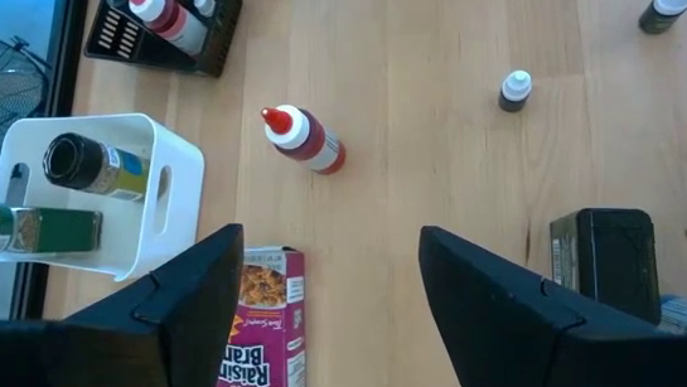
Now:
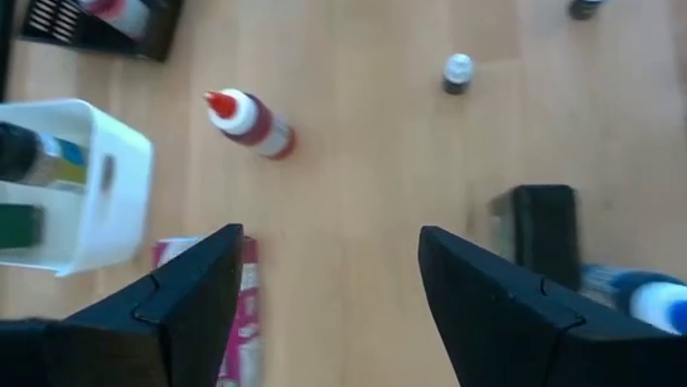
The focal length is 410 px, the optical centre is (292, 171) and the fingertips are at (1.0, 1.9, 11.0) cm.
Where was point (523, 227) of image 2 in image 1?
[587, 252]
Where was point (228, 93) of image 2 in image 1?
[284, 110]
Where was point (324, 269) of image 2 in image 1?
[371, 285]
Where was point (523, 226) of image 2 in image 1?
[586, 250]
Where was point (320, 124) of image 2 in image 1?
[371, 139]
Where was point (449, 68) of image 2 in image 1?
[506, 85]
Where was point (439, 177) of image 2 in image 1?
[494, 196]
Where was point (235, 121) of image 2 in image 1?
[288, 137]
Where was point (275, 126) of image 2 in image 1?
[326, 142]
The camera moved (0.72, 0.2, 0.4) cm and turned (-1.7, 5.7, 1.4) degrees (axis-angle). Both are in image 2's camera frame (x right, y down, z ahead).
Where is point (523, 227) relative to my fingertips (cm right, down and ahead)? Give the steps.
In image 1: (587, 252)
Lens distortion: small
Without the rotation = (587, 252) rotated by (1.7, -5.7, -1.4) degrees = (529, 229)
Shift in x = 529 − 523 = 6 px, too small to triangulate
Depth by eye ≈ 21.7 cm
Right of the camera ≈ 12.4 cm
Down from the camera ≈ 3.0 cm
From the fingertips = (right, down, depth) − fingertips = (12.4, 3.0, 21.7) − (1.0, 1.9, 11.0) = (11.4, 1.1, 10.7) cm
Would the fingertips close on that exact spot? no
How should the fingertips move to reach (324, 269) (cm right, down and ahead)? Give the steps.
In image 1: (371, 285)
Lens distortion: small
Without the rotation = (371, 285) rotated by (1.7, -5.7, -1.4) degrees = (331, 269)
Shift in x = 331 − 324 = 7 px, too small to triangulate
Depth by eye ≈ 32.6 cm
Right of the camera = (x − centre x) × depth ÷ focal length = (324 − 292) × 32.6 ÷ 410 = 2.5 cm
Down from the camera = (y − centre y) × depth ÷ focal length = (269 − 171) × 32.6 ÷ 410 = 7.8 cm
From the fingertips = (right, down, depth) − fingertips = (2.5, 7.8, 32.6) − (1.0, 1.9, 11.0) = (1.5, 5.9, 21.6) cm
Would the fingertips close on that exact spot? no
